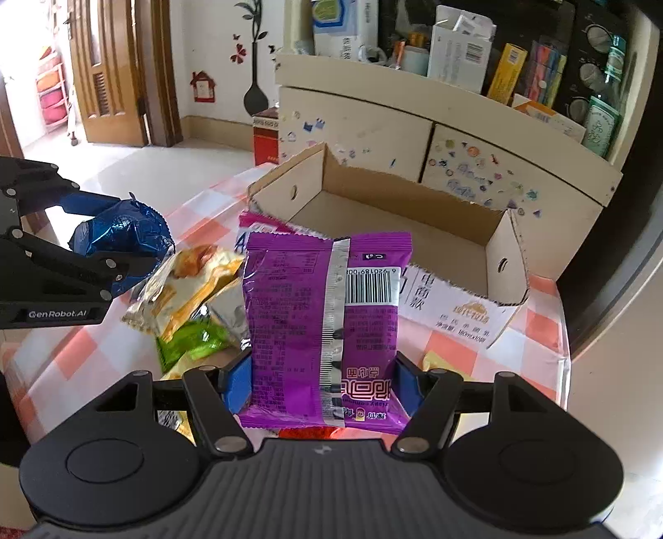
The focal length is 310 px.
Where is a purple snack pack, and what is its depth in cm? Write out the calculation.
Location: (323, 323)
Endpoints: (249, 330), (396, 333)
Span in pixels = √((396 − 249)² + (333 − 330)²) = 147 px
Real span ≈ 6.2 cm
Depth = focal length × real span / span in pixels = 310 × 6.2 / 147 = 13.1 cm
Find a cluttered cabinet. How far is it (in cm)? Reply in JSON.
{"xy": [373, 120], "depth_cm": 39.7}
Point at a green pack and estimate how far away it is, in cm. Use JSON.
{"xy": [190, 340], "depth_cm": 25.3}
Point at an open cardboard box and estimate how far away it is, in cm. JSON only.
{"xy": [509, 248], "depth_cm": 31.1}
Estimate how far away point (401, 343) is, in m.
0.285
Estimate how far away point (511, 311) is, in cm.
23.7
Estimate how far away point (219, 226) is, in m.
0.388
